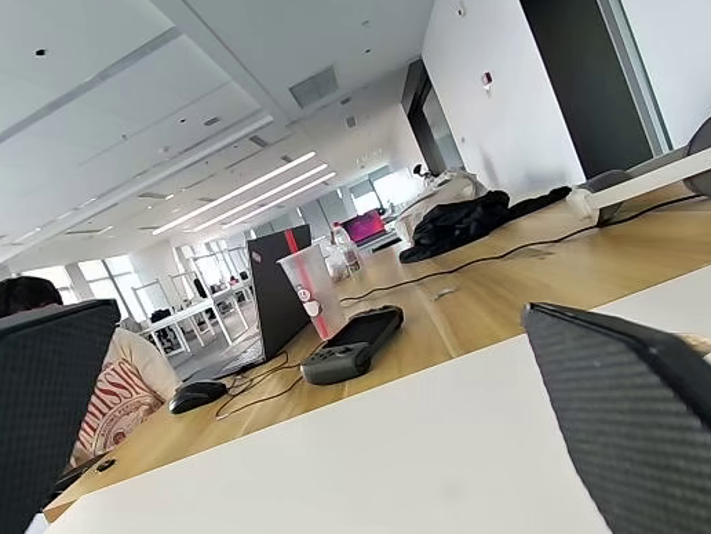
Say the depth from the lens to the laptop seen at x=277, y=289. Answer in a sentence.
Along the camera's viewing axis, the laptop seen at x=277, y=289 is 78.5 centimeters out.
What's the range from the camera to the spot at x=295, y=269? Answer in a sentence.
Relative to the camera, the spot at x=295, y=269 sits at a depth of 74.0 centimeters.
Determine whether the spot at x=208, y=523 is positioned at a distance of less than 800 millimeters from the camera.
yep
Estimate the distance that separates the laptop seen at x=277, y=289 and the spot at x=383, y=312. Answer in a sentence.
The distance separating the laptop seen at x=277, y=289 and the spot at x=383, y=312 is roughly 23.6 centimeters.
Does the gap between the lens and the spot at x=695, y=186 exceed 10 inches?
yep
